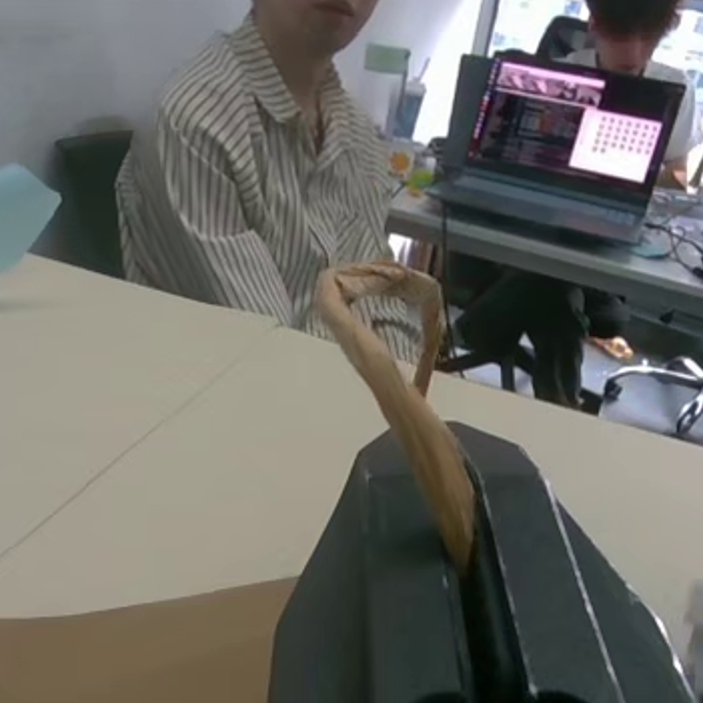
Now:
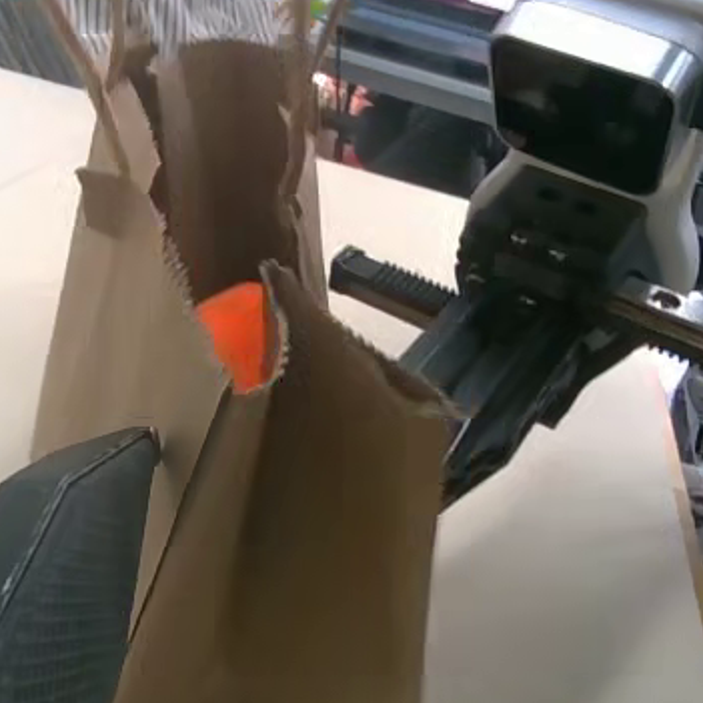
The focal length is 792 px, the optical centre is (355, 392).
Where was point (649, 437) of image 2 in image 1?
out of view
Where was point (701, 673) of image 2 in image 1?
out of view
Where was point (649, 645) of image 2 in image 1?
out of view
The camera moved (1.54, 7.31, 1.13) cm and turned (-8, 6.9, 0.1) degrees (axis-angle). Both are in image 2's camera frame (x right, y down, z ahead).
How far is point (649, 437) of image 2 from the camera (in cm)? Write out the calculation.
In image 1: out of view, so can't triangulate
Estimated depth ≈ 41.7 cm
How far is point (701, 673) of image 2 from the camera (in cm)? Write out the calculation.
In image 1: out of view, so can't triangulate
Estimated depth ≈ 27.7 cm
